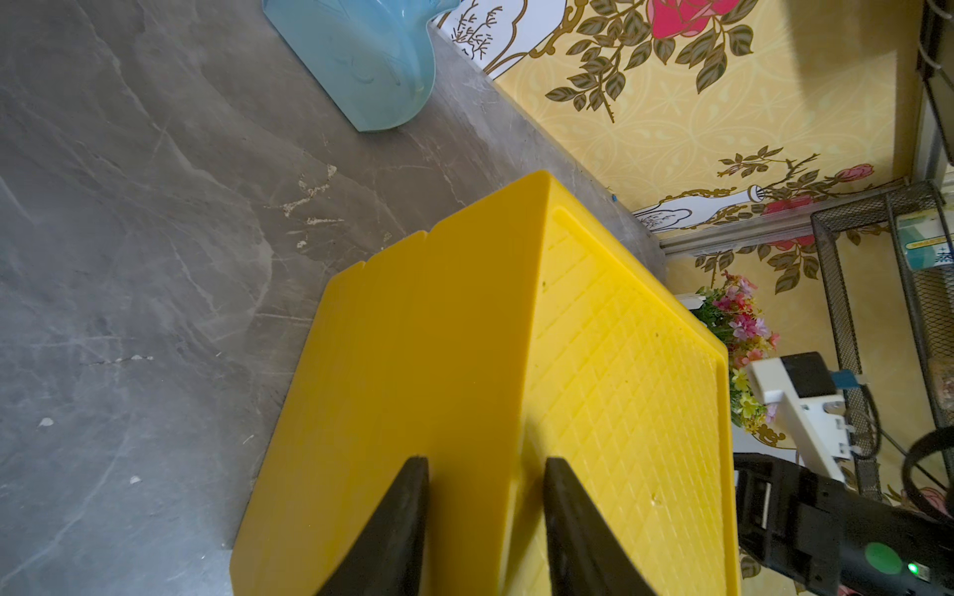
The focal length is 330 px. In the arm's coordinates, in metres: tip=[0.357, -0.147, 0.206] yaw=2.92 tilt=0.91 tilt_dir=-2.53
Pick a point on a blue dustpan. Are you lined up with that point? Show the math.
Blue dustpan: at (362, 46)
Going straight down, the gripper lands at: (479, 478)
Gap right in the image ≈ 0.031 m, after correcting for the viewing angle (in raw pixels, the point is left of the landing spot)
Gap up in the image ≈ 0.295 m
Image right, in the arm's axes = (cos(yaw), sin(yaw)) = (cos(2.92), sin(2.92)) = (-0.976, 0.220)
Image up, in the arm's axes = (-sin(yaw), cos(yaw)) = (-0.220, -0.976)
Move = gap right × image right + gap up × image up = 0.031 × (-0.976, 0.220) + 0.295 × (-0.220, -0.976) = (-0.095, -0.281) m
Goal = tip + move = (0.357, -0.147) + (-0.095, -0.281) = (0.262, -0.428) m
Length of the move = √((-0.095)² + (-0.281)²) = 0.297 m
Lined up (within 0.02 m)? 0.297 ≥ 0.02, so no
